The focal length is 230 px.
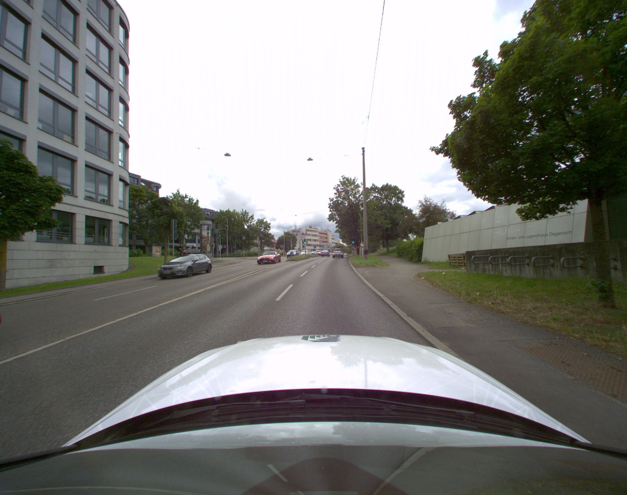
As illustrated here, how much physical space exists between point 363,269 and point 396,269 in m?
2.17

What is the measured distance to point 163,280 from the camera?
13246 mm

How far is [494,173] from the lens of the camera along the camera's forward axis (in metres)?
4.78

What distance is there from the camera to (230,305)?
642 cm

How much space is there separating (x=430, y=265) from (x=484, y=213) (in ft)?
16.2

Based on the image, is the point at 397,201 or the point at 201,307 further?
the point at 397,201

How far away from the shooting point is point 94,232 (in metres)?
21.0

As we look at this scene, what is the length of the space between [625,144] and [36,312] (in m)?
10.8

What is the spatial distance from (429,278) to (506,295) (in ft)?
12.5

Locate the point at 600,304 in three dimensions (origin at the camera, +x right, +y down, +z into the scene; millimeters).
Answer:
(5573, 1127, 4618)

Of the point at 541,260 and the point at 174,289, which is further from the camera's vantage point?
the point at 174,289

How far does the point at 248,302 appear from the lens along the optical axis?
260 inches

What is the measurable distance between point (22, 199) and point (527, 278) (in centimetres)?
2020

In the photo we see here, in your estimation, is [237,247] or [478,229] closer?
[478,229]

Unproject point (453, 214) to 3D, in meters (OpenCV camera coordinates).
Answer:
(15.96, -3.73, 27.56)

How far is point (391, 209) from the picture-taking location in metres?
40.5

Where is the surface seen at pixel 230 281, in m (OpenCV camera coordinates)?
(-4.03, 1.63, 10.83)

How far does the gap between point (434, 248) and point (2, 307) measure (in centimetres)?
2133

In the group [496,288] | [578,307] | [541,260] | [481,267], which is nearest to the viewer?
[578,307]

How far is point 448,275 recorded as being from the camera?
975 cm

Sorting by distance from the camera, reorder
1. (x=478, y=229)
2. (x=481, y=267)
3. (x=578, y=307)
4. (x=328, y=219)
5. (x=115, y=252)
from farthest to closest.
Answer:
(x=328, y=219)
(x=115, y=252)
(x=478, y=229)
(x=481, y=267)
(x=578, y=307)

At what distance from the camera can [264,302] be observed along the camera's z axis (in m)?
6.58

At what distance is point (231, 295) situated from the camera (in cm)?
770
